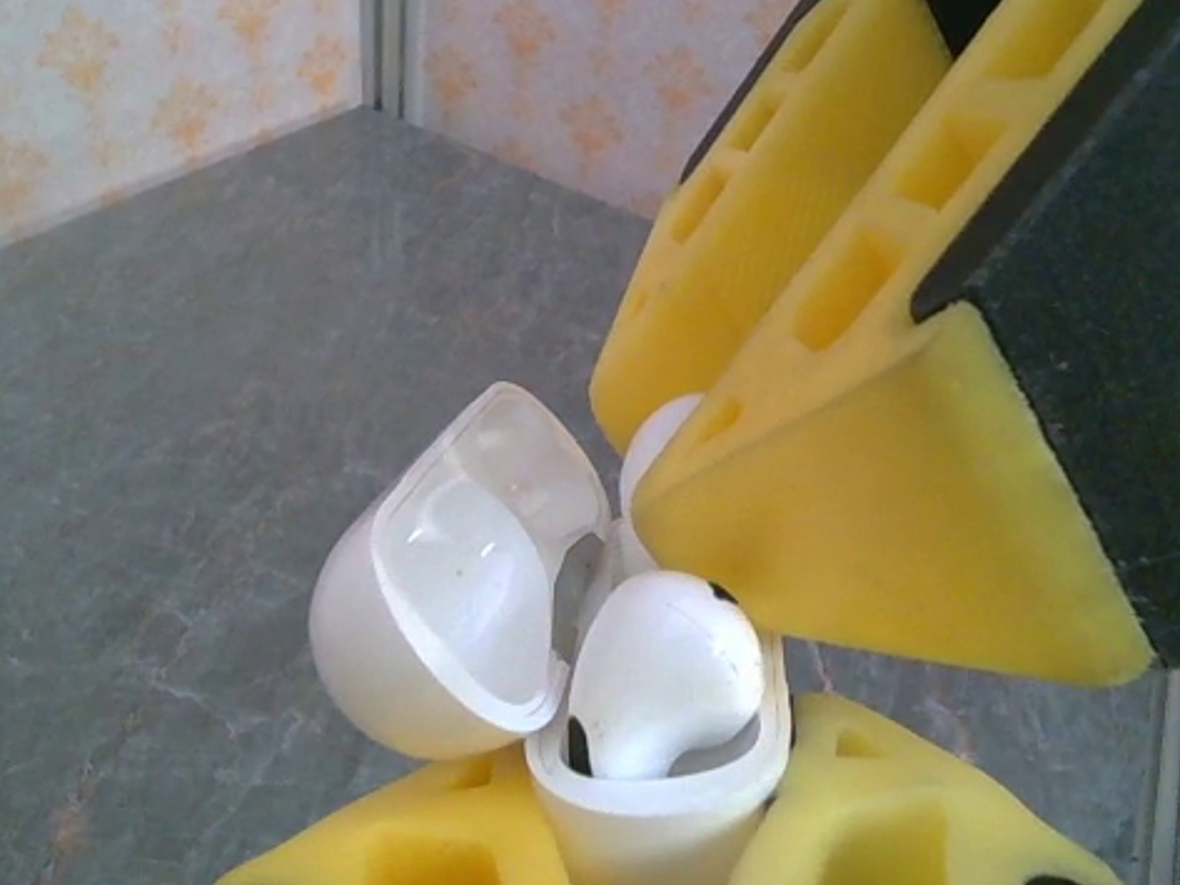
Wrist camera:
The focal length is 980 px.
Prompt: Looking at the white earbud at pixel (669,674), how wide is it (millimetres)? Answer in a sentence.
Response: I'd estimate 15 mm.

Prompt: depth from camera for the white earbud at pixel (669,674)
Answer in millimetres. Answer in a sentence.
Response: That's 74 mm.

